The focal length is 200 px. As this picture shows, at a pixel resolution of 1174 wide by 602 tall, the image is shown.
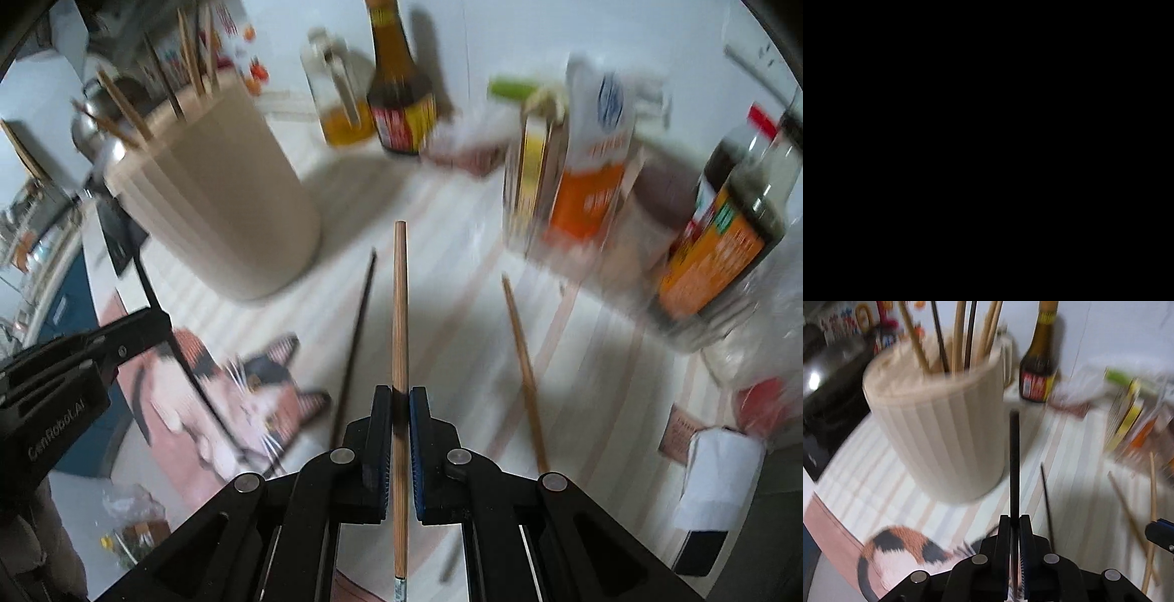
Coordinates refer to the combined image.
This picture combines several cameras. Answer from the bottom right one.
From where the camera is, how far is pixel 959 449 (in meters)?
0.199

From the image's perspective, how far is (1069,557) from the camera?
0.787ft

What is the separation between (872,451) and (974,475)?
27.3 cm

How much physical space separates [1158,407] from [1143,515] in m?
0.201

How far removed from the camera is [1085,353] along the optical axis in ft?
1.128

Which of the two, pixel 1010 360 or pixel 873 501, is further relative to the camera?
pixel 1010 360

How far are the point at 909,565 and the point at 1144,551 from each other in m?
0.389

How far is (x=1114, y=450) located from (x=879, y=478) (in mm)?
452

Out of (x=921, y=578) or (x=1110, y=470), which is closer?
(x=921, y=578)

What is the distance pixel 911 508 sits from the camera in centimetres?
30.1

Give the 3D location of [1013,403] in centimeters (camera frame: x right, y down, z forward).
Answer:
(5.6, -10.8, 43.4)

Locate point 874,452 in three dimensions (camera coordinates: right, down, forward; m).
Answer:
(-0.249, -0.002, 0.376)

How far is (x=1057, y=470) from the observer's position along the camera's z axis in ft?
1.082

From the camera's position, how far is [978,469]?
24.7 centimetres

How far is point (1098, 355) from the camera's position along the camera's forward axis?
1.084 feet

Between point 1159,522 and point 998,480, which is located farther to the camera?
point 998,480

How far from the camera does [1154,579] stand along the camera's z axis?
18.8cm
